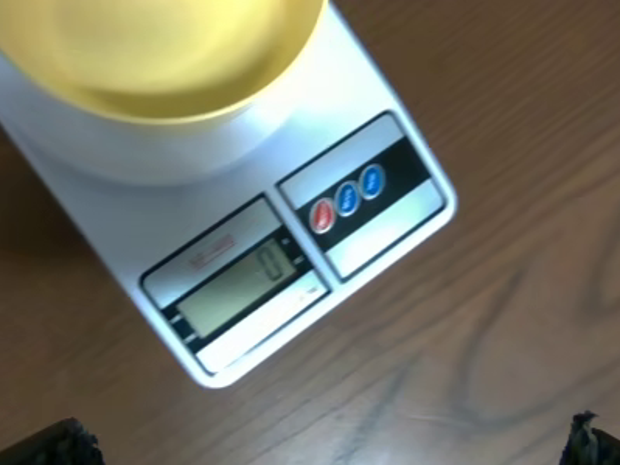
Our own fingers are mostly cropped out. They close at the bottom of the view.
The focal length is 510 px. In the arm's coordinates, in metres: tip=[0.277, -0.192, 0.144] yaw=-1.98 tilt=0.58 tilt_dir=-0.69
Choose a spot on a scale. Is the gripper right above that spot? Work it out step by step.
Scale: pixel (238, 252)
Going straight down, the gripper lands at: (274, 378)
Offset right in the picture ≈ -0.019 m
Offset up in the picture ≈ 0.057 m
Picture right, in the arm's axes = (cos(yaw), sin(yaw)) = (cos(-1.98), sin(-1.98)) = (-0.398, -0.917)
Picture up, in the arm's axes = (-sin(yaw), cos(yaw)) = (0.917, -0.398)
Move = offset right * picture right + offset up * picture up = -0.019 * (-0.398, -0.917) + 0.057 * (0.917, -0.398) = (0.060, -0.005) m
Target = tip + move = (0.277, -0.192) + (0.060, -0.005) = (0.337, -0.197) m
Length of the move = sqrt(0.060^2 + (-0.005)^2) = 0.060 m
Lined up (within 0.02 m)? 0.060 >= 0.02, so no
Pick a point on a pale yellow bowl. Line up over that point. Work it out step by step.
Pale yellow bowl: pixel (162, 61)
Going straight down, the gripper lands at: (274, 378)
Offset right in the picture ≈ -0.052 m
Offset up in the picture ≈ 0.130 m
Picture right, in the arm's axes = (cos(yaw), sin(yaw)) = (cos(-1.98), sin(-1.98)) = (-0.398, -0.917)
Picture up, in the arm's axes = (-sin(yaw), cos(yaw)) = (0.917, -0.398)
Move = offset right * picture right + offset up * picture up = -0.052 * (-0.398, -0.917) + 0.130 * (0.917, -0.398) = (0.140, -0.004) m
Target = tip + move = (0.277, -0.192) + (0.140, -0.004) = (0.417, -0.196) m
Length of the move = sqrt(0.140^2 + (-0.004)^2) = 0.140 m
Lined up already (within 0.02 m)? 0.140 >= 0.02, so no
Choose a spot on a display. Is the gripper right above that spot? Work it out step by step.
Display: pixel (238, 286)
Going straight down, the gripper lands at: (274, 378)
Offset right in the picture ≈ -0.018 m
Offset up in the picture ≈ 0.042 m
Picture right, in the arm's axes = (cos(yaw), sin(yaw)) = (cos(-1.98), sin(-1.98)) = (-0.398, -0.917)
Picture up, in the arm's axes = (-sin(yaw), cos(yaw)) = (0.917, -0.398)
Move = offset right * picture right + offset up * picture up = -0.018 * (-0.398, -0.917) + 0.042 * (0.917, -0.398) = (0.046, 0.000) m
Target = tip + move = (0.277, -0.192) + (0.046, 0.000) = (0.323, -0.192) m
Length of the move = sqrt(0.046^2 + 0.000^2) = 0.046 m
Lined up (within 0.02 m)? 0.046 >= 0.02, so no
